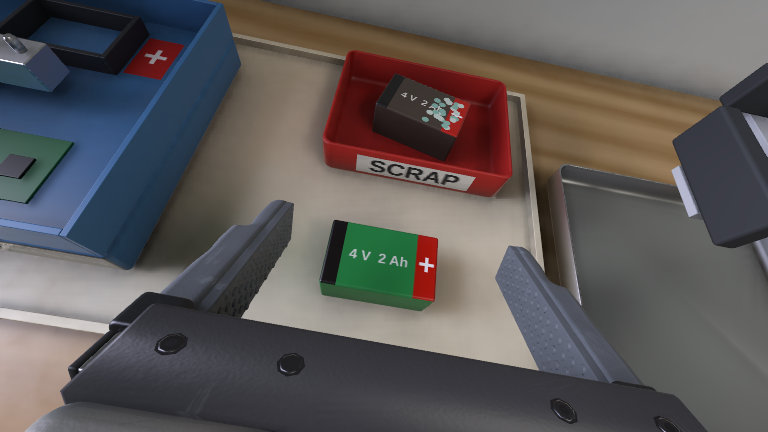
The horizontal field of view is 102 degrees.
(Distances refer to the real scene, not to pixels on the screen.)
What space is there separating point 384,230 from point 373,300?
1.96 inches

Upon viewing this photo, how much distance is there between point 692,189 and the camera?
171mm

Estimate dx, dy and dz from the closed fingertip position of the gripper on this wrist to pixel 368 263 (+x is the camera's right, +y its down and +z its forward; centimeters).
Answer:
(-1.7, 1.9, 5.6)

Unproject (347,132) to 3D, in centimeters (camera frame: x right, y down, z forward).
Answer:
(-3.5, -7.9, 29.7)

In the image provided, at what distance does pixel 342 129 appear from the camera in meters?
0.30

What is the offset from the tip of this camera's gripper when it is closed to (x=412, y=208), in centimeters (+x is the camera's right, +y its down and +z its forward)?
(1.8, -1.9, 12.1)

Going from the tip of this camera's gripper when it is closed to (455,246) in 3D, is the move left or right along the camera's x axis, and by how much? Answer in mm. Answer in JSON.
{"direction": "right", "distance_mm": 53}

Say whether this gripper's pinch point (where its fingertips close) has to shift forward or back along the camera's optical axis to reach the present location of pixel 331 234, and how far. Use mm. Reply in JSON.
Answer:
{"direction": "forward", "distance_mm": 62}

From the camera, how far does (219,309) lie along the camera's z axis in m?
0.09

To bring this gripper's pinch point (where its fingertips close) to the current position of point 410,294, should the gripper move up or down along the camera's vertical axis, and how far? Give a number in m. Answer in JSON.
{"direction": "down", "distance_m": 0.038}

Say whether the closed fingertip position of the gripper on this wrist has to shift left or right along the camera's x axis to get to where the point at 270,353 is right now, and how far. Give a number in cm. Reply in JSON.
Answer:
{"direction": "left", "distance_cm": 2.8}

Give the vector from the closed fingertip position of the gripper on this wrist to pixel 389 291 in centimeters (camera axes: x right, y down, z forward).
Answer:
(-0.4, 3.6, 4.9)

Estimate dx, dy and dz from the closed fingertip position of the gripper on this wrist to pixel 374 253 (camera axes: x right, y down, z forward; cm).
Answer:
(-1.4, 1.3, 5.9)

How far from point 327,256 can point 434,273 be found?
0.07m

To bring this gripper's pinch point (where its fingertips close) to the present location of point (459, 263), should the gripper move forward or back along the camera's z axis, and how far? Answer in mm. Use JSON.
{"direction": "forward", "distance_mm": 104}

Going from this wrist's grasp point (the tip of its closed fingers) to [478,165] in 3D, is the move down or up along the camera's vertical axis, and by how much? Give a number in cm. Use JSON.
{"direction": "up", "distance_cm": 6.1}

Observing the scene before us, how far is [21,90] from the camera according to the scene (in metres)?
0.23

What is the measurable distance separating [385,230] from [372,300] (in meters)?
0.05

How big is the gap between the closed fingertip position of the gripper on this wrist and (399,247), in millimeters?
65

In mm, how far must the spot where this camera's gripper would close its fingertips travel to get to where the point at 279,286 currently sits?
119
